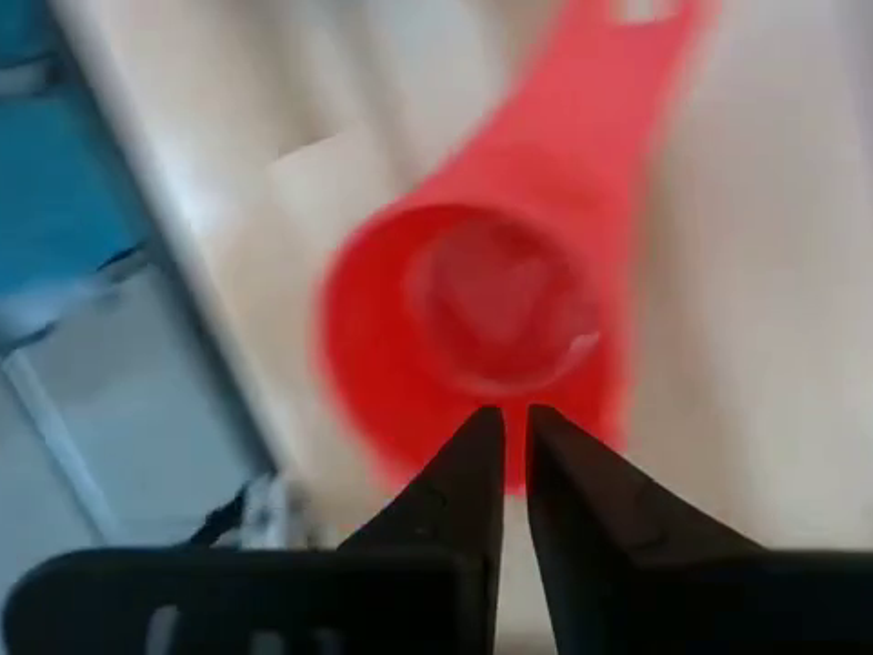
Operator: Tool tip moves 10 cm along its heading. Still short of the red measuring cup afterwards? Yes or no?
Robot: no
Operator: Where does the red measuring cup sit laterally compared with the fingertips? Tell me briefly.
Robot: Roughly 0.6 cm to the left for the red measuring cup.
